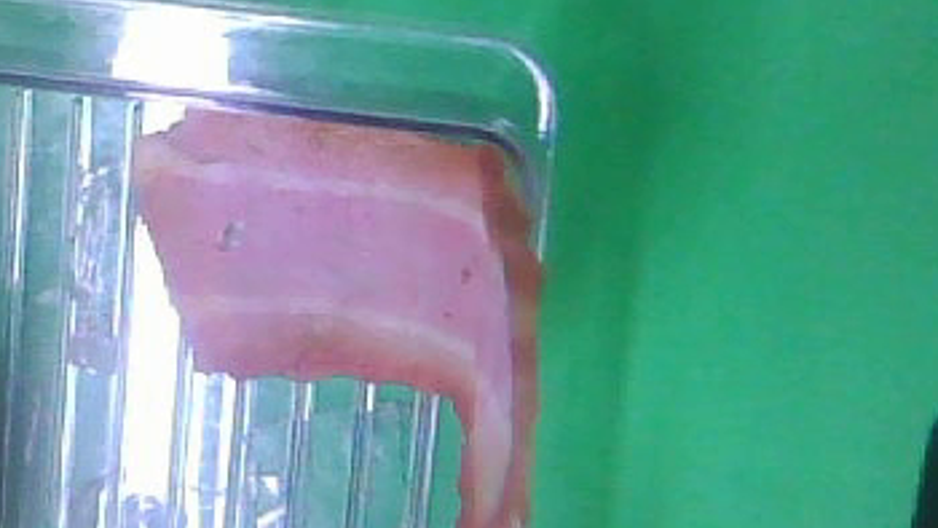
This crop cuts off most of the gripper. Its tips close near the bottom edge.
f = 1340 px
Need the left-right offset of the bacon strip wrt the fingertips. I need it in centimeters.
1.3 cm left
How far ahead of the fingertips is the bacon strip, measured along the gripper's pointing direction? I need it in centimeters.
9.7 cm
